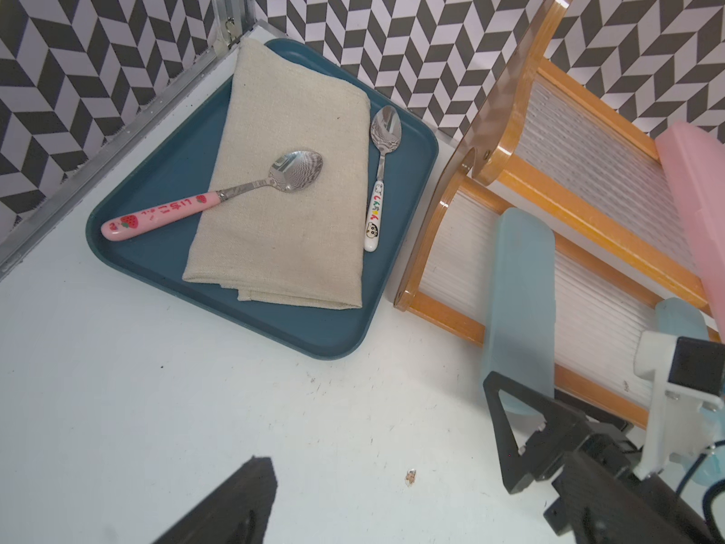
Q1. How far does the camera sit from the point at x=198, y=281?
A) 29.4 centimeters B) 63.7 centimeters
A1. A) 29.4 centimeters

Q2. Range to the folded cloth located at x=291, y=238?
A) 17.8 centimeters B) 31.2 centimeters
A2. B) 31.2 centimeters

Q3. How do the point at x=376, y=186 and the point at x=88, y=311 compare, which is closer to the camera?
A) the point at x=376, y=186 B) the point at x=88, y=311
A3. B) the point at x=88, y=311

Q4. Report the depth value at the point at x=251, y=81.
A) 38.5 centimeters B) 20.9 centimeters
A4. A) 38.5 centimeters

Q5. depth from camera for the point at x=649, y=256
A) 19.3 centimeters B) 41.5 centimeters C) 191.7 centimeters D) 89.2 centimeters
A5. A) 19.3 centimeters

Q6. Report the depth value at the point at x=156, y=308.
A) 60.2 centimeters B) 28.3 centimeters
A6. B) 28.3 centimeters

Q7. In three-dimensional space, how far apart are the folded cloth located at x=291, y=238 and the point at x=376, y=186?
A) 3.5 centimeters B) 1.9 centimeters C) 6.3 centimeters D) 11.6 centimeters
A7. D) 11.6 centimeters

